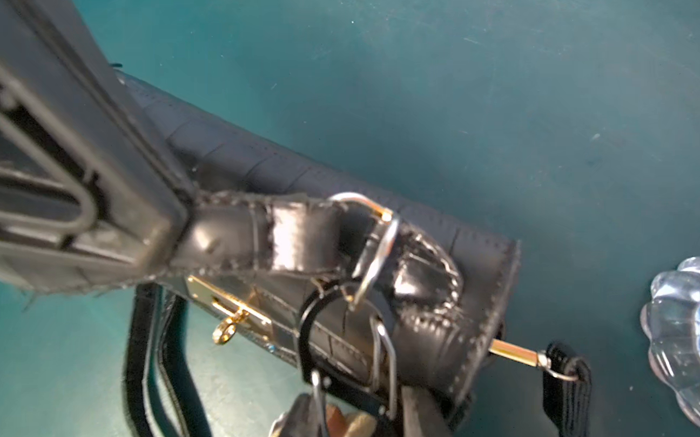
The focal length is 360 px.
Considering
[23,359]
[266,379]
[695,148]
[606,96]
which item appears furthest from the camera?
[606,96]

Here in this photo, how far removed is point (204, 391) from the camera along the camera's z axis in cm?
21.7

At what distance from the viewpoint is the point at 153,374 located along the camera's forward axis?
22.4 centimetres

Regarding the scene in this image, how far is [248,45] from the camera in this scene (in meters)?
0.36

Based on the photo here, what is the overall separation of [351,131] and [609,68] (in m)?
0.21

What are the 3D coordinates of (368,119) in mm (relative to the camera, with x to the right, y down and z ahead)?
(15, -76, 298)

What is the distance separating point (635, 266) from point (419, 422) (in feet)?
0.71

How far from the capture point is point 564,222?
242 mm

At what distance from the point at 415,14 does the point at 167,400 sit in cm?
35.9

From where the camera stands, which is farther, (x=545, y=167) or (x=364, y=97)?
(x=364, y=97)

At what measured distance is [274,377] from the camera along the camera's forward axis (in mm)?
217

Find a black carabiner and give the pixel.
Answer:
(338, 347)

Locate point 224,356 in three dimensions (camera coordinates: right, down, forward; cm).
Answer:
(-7.8, 8.0, 22.5)

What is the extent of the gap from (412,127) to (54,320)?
28.9cm

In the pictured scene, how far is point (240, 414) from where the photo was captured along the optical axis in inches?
8.26

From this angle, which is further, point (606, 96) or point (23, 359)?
point (606, 96)

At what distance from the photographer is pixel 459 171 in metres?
0.27

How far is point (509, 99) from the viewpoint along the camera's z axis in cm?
29.3
